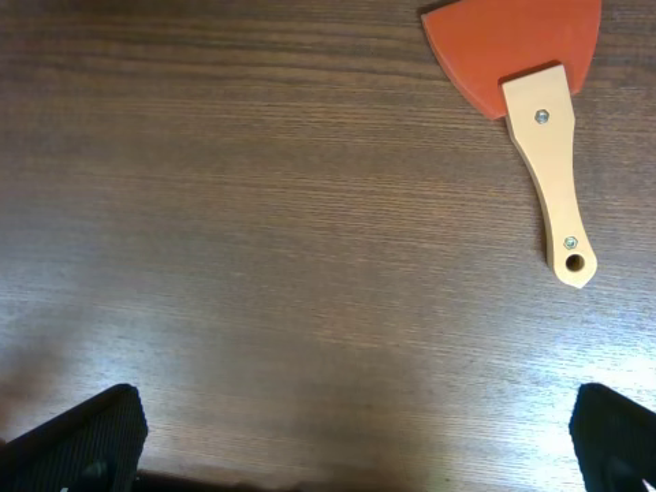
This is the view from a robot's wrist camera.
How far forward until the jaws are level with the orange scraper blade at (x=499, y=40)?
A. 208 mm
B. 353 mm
A
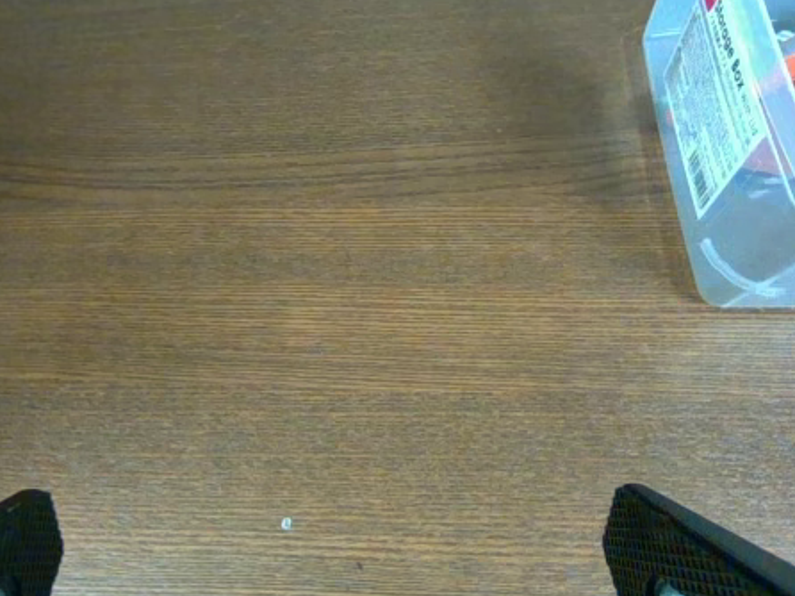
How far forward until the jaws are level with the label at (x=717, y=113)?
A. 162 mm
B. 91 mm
A
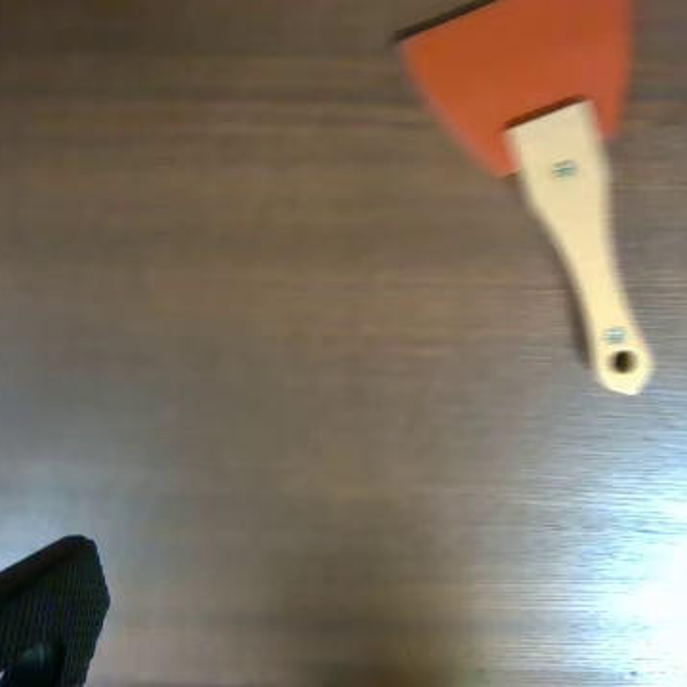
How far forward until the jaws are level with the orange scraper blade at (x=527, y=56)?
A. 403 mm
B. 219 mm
B
